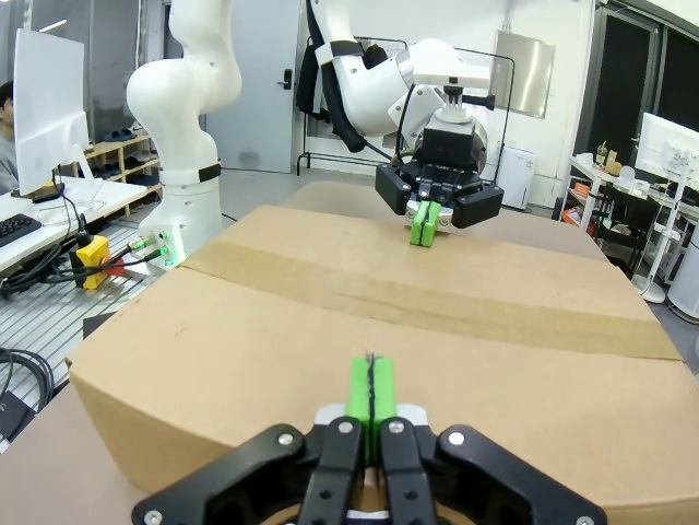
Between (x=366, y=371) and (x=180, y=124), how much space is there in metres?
0.589

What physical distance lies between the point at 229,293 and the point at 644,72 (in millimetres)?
4665

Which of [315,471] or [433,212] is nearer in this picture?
[315,471]

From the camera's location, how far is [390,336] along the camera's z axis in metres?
0.204

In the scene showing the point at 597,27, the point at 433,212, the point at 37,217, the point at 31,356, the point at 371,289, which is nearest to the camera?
the point at 371,289

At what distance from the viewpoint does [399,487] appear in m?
0.082

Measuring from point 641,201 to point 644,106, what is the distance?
2.021m

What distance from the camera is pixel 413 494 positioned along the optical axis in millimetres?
81

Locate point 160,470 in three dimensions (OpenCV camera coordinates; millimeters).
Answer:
(-98, 101, 165)

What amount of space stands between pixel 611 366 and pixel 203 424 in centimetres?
21.4

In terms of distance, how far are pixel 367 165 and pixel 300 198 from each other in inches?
139.88

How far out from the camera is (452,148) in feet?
1.187

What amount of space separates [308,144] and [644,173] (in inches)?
131.18

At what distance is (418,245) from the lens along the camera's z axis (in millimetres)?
313

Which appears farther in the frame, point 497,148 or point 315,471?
point 497,148

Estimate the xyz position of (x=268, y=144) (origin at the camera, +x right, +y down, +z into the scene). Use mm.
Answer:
(-850, -1311, 3815)

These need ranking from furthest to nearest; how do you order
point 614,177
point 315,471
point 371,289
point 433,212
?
point 614,177 → point 433,212 → point 371,289 → point 315,471

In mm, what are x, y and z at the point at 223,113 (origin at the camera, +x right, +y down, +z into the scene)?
(-1324, -1653, 3683)

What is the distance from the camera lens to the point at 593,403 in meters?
0.161

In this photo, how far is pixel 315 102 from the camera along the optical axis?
3631 mm

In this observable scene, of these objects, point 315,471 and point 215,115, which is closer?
point 315,471

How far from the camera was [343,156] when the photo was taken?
13.445 feet

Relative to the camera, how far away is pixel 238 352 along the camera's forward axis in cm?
17.9
